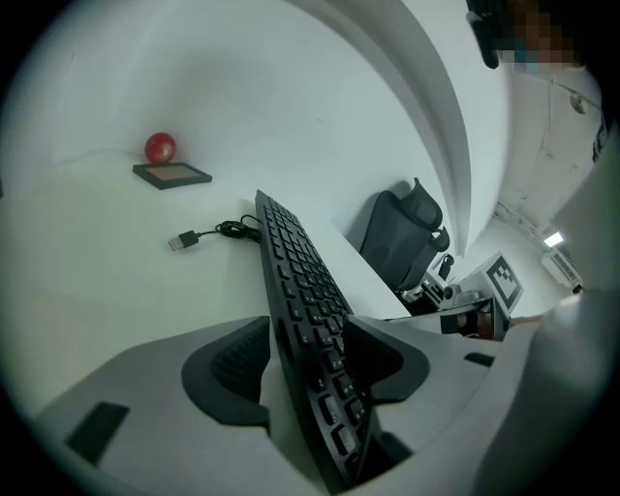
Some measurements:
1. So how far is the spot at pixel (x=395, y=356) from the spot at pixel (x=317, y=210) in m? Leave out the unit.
0.572
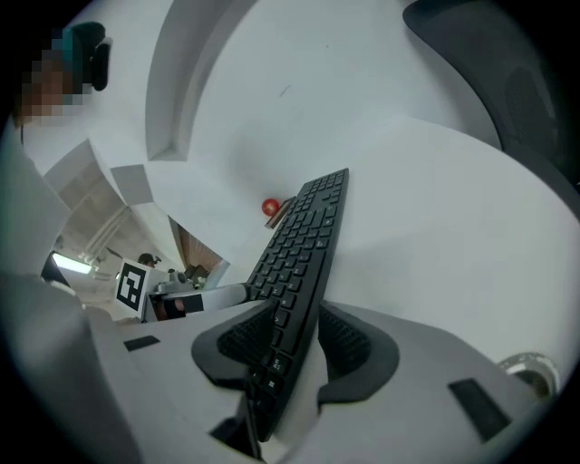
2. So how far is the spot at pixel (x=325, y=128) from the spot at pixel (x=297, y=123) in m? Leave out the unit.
0.093
